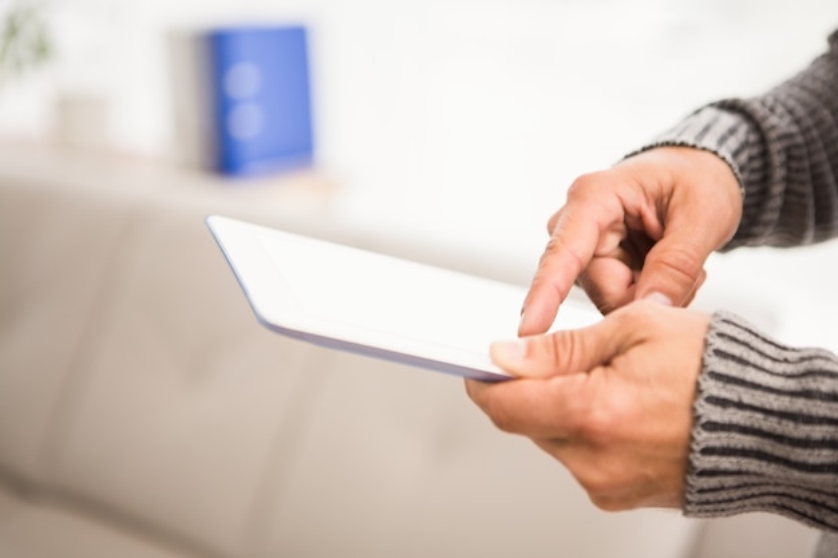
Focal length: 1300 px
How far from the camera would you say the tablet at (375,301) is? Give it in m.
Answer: The camera is 0.712 m from the tablet at (375,301).
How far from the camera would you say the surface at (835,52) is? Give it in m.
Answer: The camera is 0.914 m from the surface at (835,52).
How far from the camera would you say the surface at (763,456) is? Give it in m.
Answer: The camera is 0.678 m from the surface at (763,456).
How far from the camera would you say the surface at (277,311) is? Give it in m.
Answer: The camera is 0.649 m from the surface at (277,311).
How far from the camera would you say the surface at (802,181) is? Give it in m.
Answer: The camera is 0.883 m from the surface at (802,181).
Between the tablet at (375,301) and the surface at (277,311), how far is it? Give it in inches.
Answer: It comes to 3.1 in.
